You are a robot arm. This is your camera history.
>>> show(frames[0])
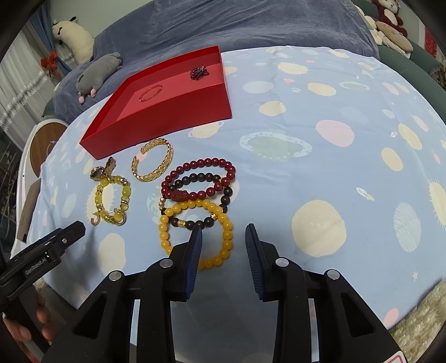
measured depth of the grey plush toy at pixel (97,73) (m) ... 0.747
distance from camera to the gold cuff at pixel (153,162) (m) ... 0.196
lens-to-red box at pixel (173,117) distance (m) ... 0.193
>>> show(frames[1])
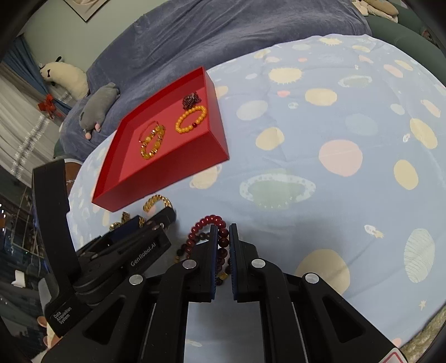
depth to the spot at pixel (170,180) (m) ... 0.218
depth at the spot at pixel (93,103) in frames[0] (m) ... 0.795
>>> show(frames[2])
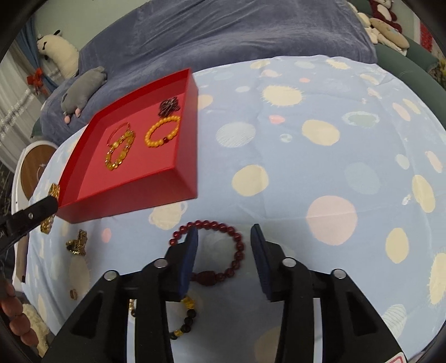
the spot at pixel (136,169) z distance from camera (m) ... 0.212
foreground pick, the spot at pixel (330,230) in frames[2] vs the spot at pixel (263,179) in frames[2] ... spot at pixel (330,230) in frames[2]
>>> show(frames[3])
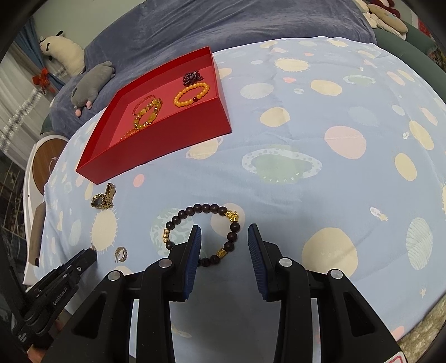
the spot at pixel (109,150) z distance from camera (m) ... 0.177
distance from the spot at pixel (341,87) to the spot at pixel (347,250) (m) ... 0.222
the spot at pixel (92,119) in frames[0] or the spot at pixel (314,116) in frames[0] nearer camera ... spot at pixel (314,116) in frames[0]
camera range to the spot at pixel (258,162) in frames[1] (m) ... 0.183
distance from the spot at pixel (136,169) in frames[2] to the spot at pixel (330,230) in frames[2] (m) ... 0.232
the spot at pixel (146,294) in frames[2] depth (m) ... 0.054
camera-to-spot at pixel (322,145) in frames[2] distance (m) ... 0.162
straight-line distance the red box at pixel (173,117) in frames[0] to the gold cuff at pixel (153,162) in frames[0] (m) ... 0.059
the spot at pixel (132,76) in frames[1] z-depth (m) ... 1.017
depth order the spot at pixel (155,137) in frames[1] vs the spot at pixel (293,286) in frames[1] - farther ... spot at pixel (155,137) in frames[1]
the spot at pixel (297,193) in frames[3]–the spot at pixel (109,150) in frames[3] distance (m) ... 0.214
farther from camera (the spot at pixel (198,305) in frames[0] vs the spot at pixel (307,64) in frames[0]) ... spot at pixel (307,64) in frames[0]
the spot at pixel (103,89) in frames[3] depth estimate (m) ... 0.825
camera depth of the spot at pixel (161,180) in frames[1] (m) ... 0.216
